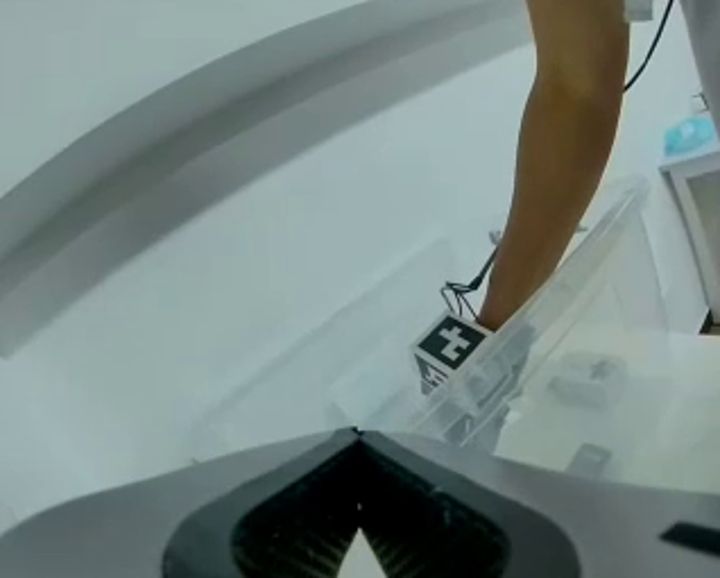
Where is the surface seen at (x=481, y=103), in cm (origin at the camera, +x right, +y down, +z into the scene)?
(29.2, -44.1, 72.2)

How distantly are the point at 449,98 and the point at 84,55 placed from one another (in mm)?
705

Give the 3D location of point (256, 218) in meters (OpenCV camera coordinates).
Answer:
(-0.182, -0.123, 0.579)

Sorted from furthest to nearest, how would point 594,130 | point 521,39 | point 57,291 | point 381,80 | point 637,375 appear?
point 521,39 > point 381,80 > point 57,291 > point 637,375 > point 594,130

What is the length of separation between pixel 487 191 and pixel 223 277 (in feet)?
1.91

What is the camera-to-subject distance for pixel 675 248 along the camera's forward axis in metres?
0.93

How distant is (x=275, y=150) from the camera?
1.923 feet

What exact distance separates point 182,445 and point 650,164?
150.4cm

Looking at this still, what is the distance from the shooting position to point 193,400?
1.798 feet

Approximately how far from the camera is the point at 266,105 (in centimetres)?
57.8

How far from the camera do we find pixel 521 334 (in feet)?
0.73

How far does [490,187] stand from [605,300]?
49.5cm

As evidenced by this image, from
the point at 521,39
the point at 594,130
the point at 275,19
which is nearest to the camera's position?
the point at 594,130

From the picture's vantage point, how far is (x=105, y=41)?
1.134 ft

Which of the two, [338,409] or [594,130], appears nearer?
[594,130]

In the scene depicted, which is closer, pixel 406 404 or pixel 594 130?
pixel 594 130

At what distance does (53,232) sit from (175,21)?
1.343 ft

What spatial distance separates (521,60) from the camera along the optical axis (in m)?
0.77

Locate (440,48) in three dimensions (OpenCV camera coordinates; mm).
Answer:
(195, -571, 692)

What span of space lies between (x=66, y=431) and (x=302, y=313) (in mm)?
482

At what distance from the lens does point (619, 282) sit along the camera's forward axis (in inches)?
11.53

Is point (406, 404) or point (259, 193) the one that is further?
point (406, 404)

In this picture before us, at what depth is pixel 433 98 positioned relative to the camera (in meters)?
0.68
